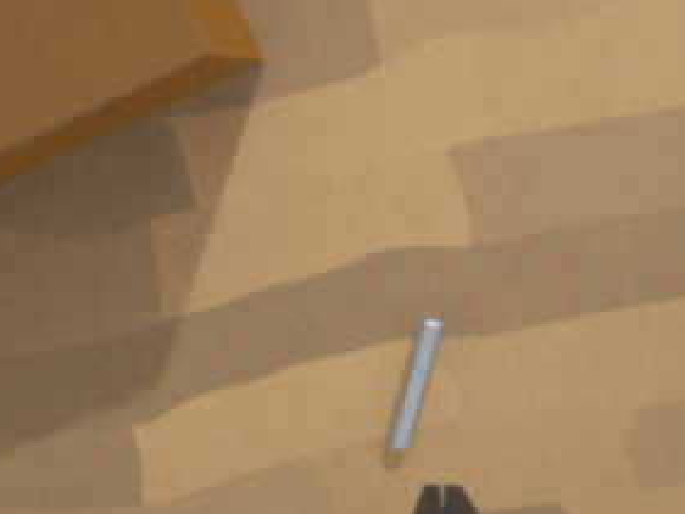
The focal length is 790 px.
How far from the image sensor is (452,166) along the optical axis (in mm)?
261

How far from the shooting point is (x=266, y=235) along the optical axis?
0.888ft

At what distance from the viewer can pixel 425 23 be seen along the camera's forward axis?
0.251 m

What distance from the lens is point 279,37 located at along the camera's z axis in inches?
10.06
